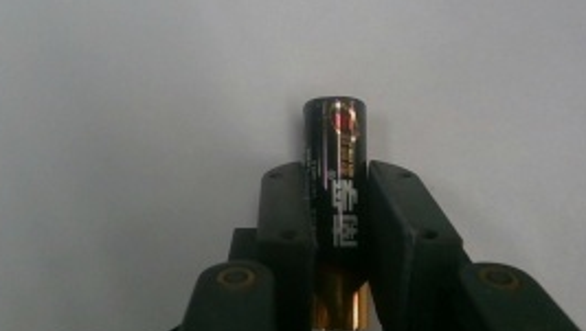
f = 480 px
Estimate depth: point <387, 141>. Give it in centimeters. I'd estimate 11.4cm.
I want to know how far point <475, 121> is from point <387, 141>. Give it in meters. Roughly 0.021m.
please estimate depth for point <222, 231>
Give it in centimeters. About 11.3cm.
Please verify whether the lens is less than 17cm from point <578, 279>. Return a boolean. True
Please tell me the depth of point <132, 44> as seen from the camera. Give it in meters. It's 0.121m away.
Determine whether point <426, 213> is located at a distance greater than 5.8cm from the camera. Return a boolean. True
